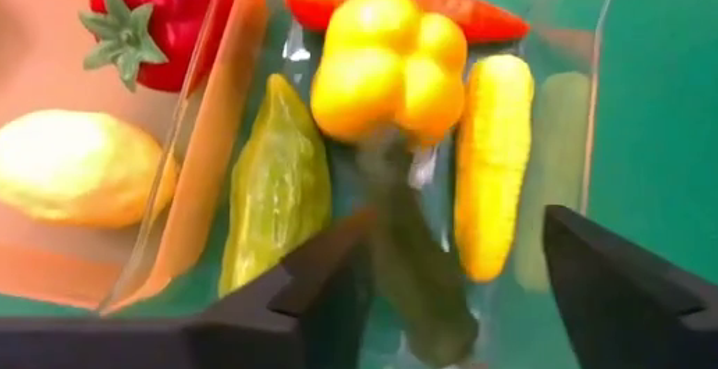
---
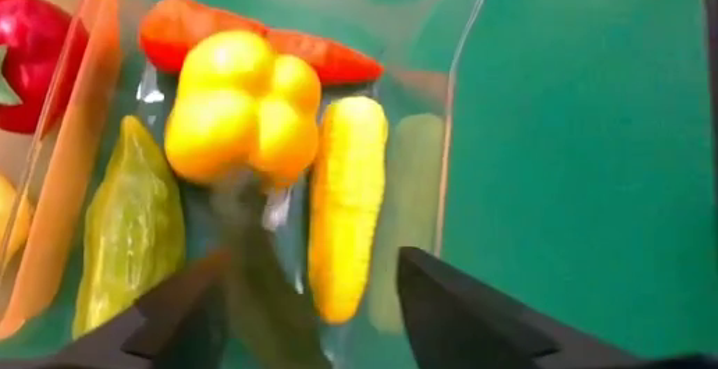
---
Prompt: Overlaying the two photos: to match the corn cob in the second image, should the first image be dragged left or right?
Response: Left

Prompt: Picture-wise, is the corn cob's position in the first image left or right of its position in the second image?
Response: Right

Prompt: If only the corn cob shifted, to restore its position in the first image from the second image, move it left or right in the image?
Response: Right

